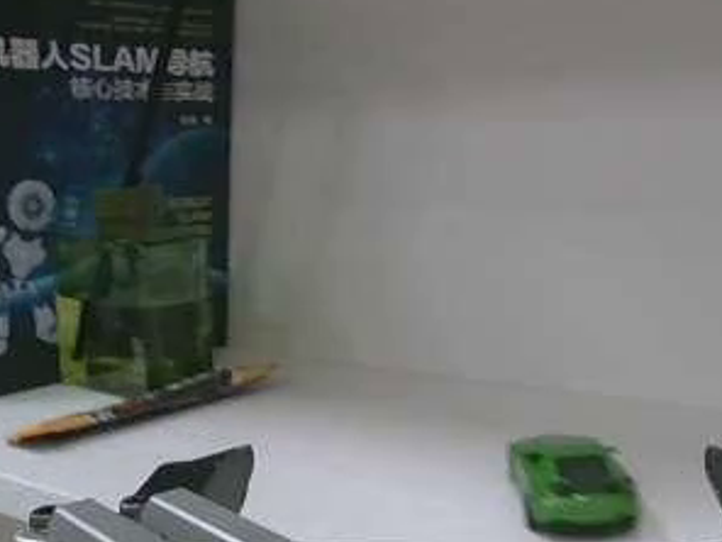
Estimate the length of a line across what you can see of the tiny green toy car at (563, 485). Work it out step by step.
Physical size ≈ 4.1 cm
Edges: (515, 485), (632, 485)
Size in pixels = 632 - 515 = 117 px
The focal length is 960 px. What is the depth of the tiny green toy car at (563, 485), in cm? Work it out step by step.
Depth = focal length * physical size / size in pixels = 960 * 4.1 / 117 = 33.6 cm
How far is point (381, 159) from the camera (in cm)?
56.4
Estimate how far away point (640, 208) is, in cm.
47.4
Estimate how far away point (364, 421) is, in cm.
46.7
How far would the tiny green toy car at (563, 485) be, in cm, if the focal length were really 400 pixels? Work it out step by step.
Depth = focal length * physical size / size in pixels = 400 * 4.1 / 117 = 14.0 cm
